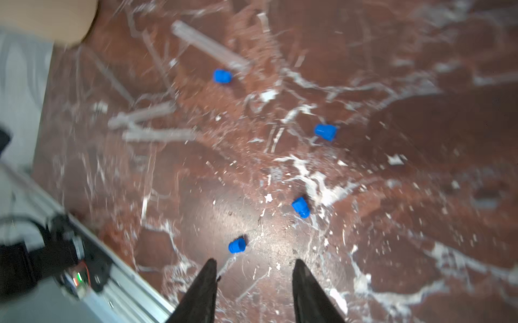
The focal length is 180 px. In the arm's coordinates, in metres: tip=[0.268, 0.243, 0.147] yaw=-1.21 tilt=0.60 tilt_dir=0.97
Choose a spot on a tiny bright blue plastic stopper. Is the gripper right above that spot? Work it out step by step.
Tiny bright blue plastic stopper: at (237, 245)
Going straight down, the gripper lands at: (294, 211)
Error right in the picture ≈ -0.074 m
Error up in the picture ≈ -0.048 m
Picture right, in the arm's axes = (cos(yaw), sin(yaw)) = (cos(-1.21), sin(-1.21)) = (0.353, -0.936)
Picture up, in the arm's axes = (-sin(yaw), cos(yaw)) = (0.936, 0.353)
Move = error right × picture right + error up × picture up = -0.074 × (0.353, -0.936) + (-0.048) × (0.936, 0.353) = (-0.071, 0.052) m
Target = tip + move = (0.268, 0.243) + (-0.071, 0.052) = (0.197, 0.295) m
Distance to move = √((-0.071)² + 0.052²) = 0.088 m
Lined up (within 0.02 m)? 0.088 ≥ 0.02, so no
